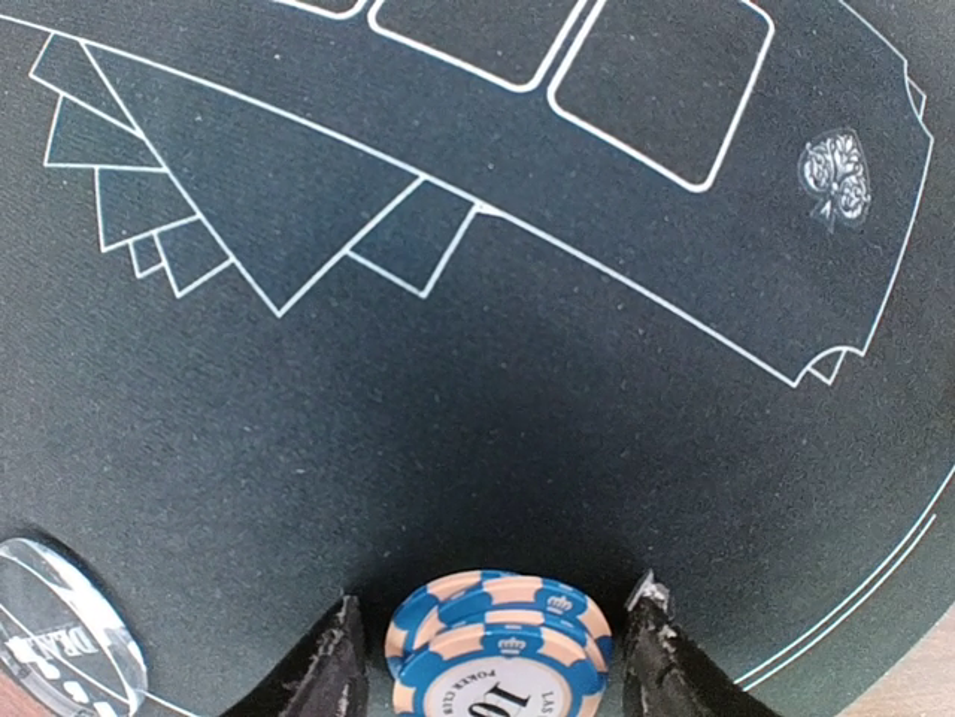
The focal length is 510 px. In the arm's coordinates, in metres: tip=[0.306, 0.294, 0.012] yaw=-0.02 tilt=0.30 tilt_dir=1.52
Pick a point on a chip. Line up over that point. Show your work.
Chip: pixel (482, 671)
Spot straight below the gripper: (493, 626)
Gap right in the image ≈ -0.001 m
Gap up in the image ≈ 0.004 m
Image right, in the arm's axes = (cos(yaw), sin(yaw)) = (cos(-0.02), sin(-0.02)) = (1.000, -0.020)
Image up, in the arm's axes = (-sin(yaw), cos(yaw)) = (0.020, 1.000)
Move = gap right × image right + gap up × image up = -0.001 × (1.000, -0.020) + 0.004 × (0.020, 1.000) = (-0.001, 0.004) m
New position = tip + move = (0.306, 0.294) + (-0.001, 0.004) = (0.305, 0.298) m
Length of the move = √((-0.001)² + 0.004²) = 0.004 m
Already lined up (within 0.02 m)? 0.004 < 0.02, so yes
